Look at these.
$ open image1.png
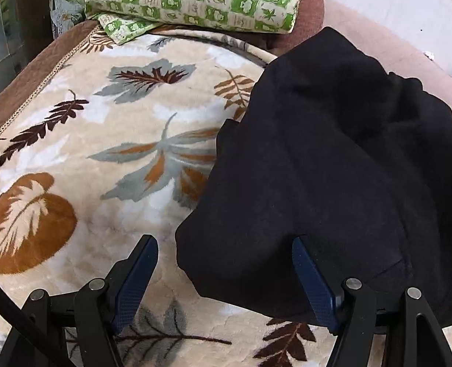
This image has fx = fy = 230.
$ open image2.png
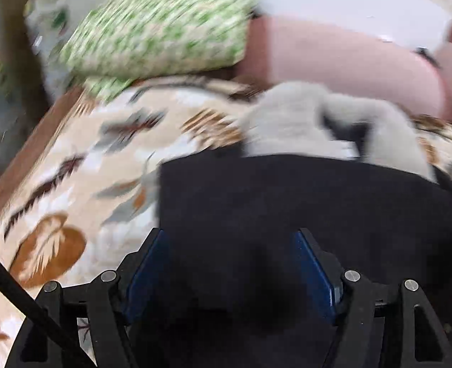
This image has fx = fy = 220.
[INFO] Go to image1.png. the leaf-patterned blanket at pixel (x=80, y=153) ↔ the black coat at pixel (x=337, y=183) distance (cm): 25.3
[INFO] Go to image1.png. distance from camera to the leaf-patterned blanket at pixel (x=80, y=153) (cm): 21.6
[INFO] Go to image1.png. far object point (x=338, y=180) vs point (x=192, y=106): point (x=192, y=106)
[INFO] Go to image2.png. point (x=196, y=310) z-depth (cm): 13.2
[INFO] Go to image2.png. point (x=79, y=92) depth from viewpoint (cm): 48.2
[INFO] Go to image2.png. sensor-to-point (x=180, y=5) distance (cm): 35.9
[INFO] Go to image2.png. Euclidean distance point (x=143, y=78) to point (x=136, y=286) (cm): 53.7
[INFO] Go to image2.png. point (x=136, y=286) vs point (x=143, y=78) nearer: point (x=136, y=286)
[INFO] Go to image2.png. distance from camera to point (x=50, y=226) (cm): 22.2
